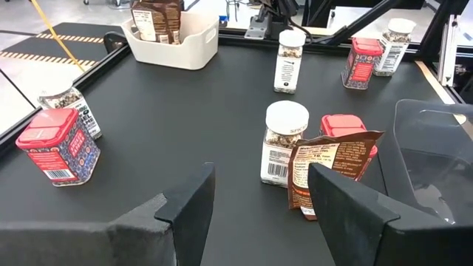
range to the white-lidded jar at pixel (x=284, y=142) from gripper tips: 15.3 centimetres
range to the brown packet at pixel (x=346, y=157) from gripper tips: 15.8 centimetres
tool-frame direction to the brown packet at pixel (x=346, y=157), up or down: down
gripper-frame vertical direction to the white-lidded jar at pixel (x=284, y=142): down
